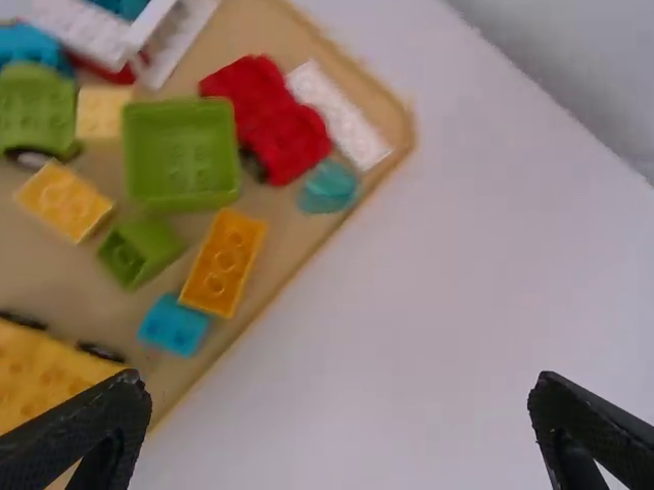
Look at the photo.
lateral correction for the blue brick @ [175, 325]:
Left
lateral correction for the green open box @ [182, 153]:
Left
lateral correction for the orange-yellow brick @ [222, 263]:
Left
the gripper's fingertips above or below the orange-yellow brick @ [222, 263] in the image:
Below
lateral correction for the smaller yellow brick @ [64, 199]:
Left
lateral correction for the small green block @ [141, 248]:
Left
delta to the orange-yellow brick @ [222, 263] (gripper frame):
7.1 cm left, 4.5 cm down, 14.8 cm forward
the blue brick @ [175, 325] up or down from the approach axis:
Down
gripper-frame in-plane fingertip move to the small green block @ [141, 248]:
11.4 cm left, 2.9 cm down
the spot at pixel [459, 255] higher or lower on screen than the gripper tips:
Higher
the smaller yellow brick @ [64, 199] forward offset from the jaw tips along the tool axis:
15.9 cm
